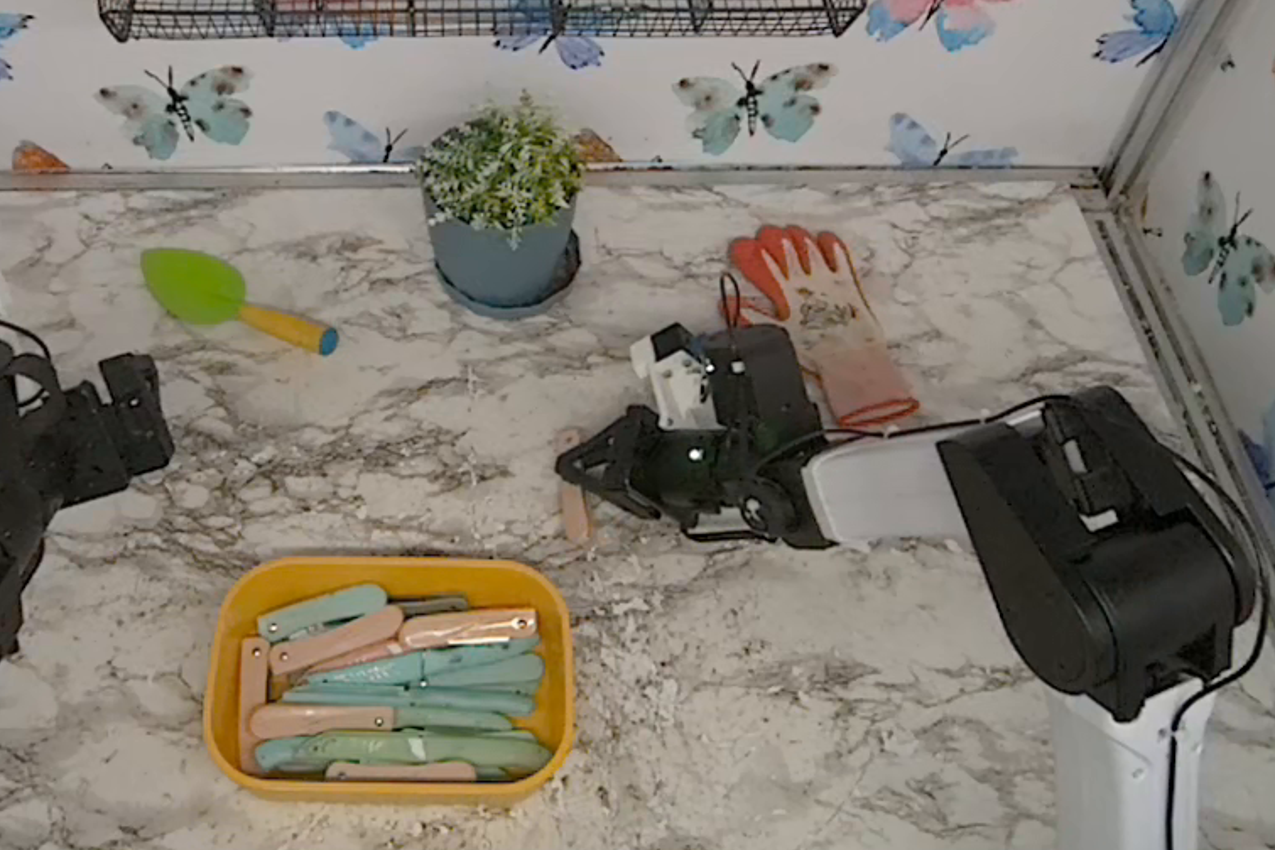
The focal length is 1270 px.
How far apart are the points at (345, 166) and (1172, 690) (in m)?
0.878
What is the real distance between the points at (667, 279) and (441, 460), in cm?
28.4
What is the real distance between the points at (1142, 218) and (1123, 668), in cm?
83.1
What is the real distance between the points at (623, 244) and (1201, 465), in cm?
51.5
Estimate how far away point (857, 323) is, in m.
1.111
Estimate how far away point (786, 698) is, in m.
0.909
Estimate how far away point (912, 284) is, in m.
1.158
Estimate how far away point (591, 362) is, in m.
1.093
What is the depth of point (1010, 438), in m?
0.601
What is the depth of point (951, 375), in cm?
109.0
